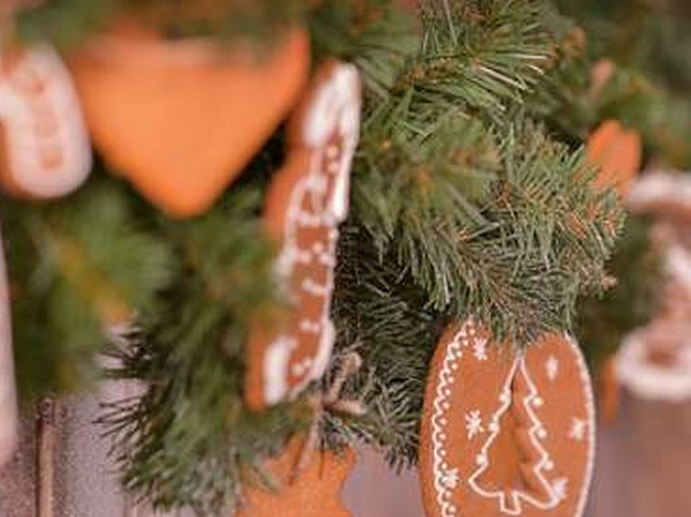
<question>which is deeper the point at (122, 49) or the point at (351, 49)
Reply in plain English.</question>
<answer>Between the point at (122, 49) and the point at (351, 49), the one lying at greater depth is the point at (351, 49).</answer>
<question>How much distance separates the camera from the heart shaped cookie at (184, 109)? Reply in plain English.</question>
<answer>Measured from the camera, the heart shaped cookie at (184, 109) is 20.0 inches away.</answer>
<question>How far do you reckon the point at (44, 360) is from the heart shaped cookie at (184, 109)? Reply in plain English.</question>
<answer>Taking depth into account, the point at (44, 360) and the heart shaped cookie at (184, 109) are 3.2 inches apart.</answer>
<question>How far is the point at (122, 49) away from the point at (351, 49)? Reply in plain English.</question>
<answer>From the point at (122, 49) to the point at (351, 49) it is 3.9 inches.</answer>
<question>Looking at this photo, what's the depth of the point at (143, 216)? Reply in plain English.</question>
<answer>Measured from the camera, the point at (143, 216) is 21.5 inches away.</answer>
